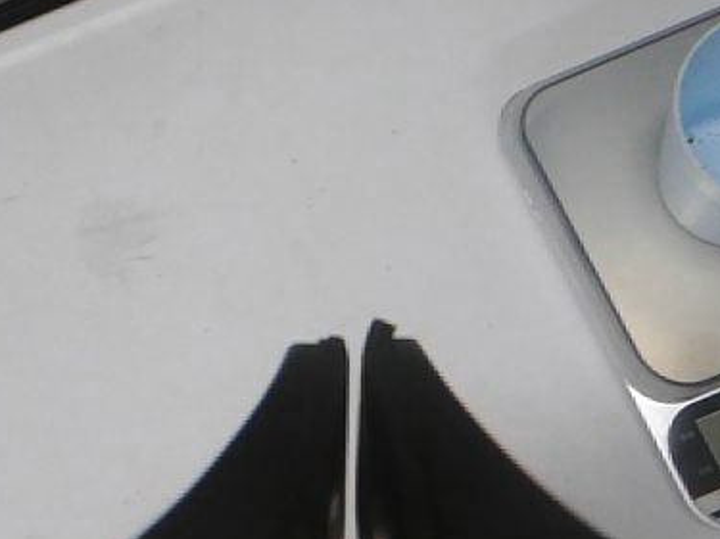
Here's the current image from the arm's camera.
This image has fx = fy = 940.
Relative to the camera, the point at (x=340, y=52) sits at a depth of 46.1 centimeters.
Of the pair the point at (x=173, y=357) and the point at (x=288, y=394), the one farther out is the point at (x=173, y=357).
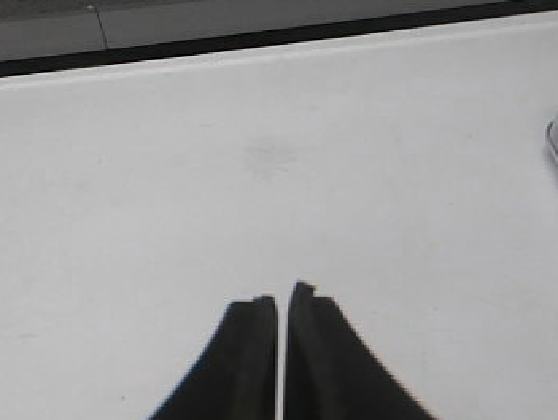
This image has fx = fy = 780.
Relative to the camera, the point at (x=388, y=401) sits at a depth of 8.8 centimeters.
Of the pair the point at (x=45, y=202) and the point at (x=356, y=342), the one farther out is the point at (x=45, y=202).
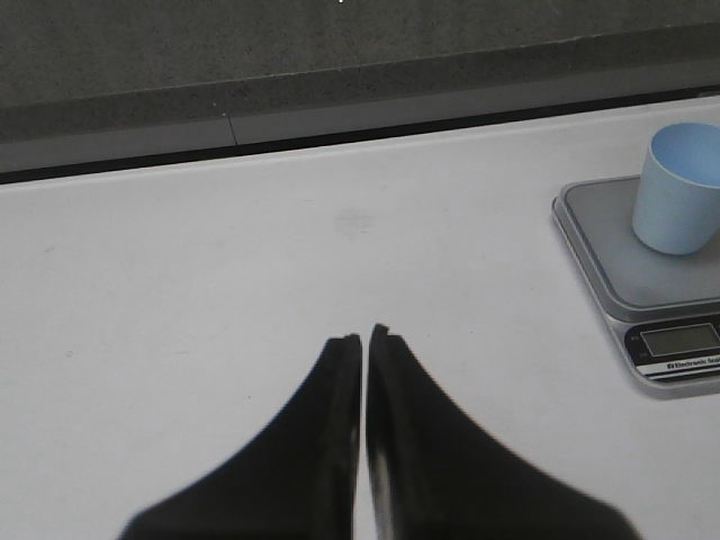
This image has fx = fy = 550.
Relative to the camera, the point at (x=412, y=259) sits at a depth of 51.3 centimeters.
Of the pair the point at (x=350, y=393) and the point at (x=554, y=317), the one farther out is the point at (x=554, y=317).
